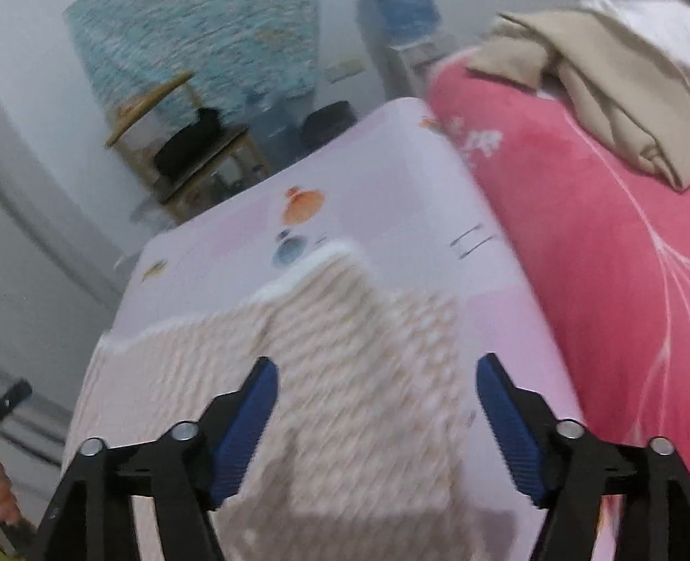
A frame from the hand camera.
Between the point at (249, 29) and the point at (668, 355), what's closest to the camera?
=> the point at (668, 355)
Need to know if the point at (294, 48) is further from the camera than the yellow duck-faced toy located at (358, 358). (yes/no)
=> can't see any yellow duck-faced toy
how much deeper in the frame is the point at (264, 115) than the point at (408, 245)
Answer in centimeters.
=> approx. 110.6 cm
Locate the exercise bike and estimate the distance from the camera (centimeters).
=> not in this picture
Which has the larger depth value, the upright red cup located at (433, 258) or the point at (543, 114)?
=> can't see any upright red cup
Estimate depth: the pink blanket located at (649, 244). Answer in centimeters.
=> approx. 15.2 cm
